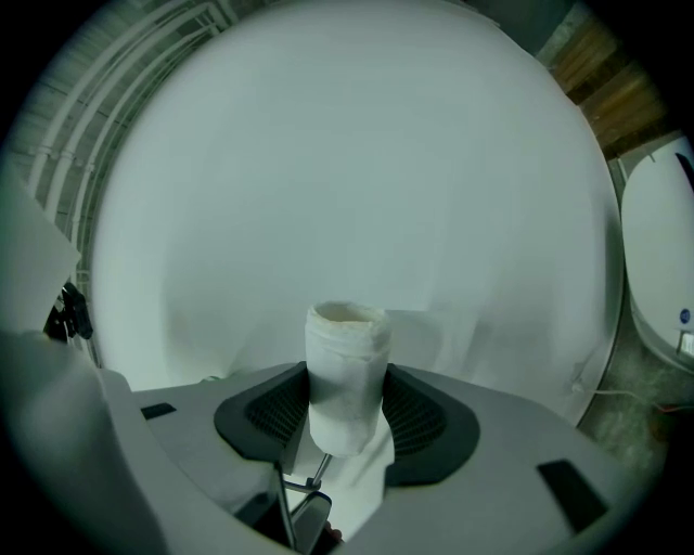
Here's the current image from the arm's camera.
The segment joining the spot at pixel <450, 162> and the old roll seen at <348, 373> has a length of 25 centimetres.
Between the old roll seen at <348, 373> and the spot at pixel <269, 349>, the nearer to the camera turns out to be the old roll seen at <348, 373>.
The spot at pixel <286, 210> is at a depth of 18 centimetres.
